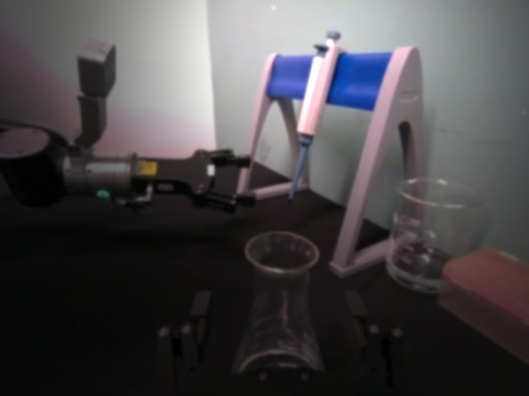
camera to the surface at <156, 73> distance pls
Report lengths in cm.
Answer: 101.9cm.
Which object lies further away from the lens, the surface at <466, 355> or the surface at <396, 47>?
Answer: The surface at <396, 47>.
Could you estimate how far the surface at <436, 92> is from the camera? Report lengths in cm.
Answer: 42.2cm.
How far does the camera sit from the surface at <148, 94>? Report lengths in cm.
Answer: 103.5cm.
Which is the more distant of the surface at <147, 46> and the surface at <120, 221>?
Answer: The surface at <147, 46>.
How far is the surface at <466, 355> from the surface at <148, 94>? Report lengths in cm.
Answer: 103.5cm.
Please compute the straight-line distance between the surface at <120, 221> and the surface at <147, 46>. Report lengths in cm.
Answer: 66.0cm.
